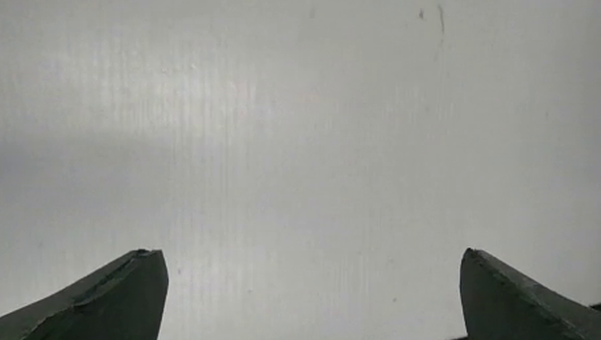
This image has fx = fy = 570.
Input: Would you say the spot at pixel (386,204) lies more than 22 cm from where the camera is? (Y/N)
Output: Y
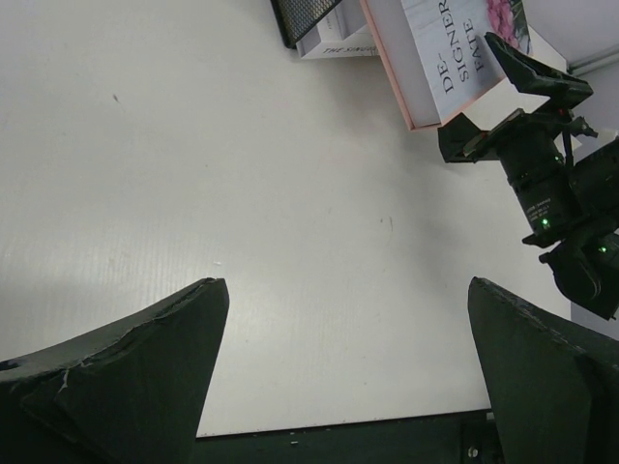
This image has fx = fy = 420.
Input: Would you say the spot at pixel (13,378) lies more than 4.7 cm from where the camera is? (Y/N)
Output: Y
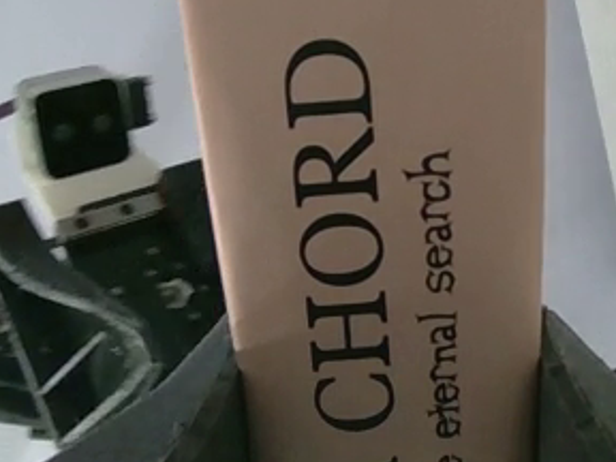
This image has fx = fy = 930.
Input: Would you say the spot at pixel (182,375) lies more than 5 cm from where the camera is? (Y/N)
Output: Y
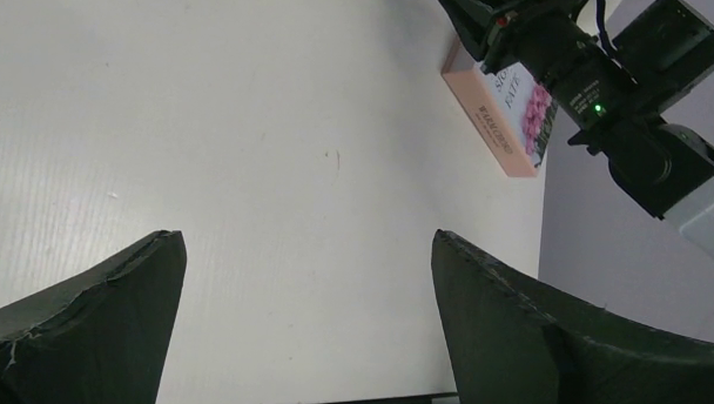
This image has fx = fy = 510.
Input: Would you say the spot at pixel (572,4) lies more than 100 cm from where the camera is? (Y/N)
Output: N
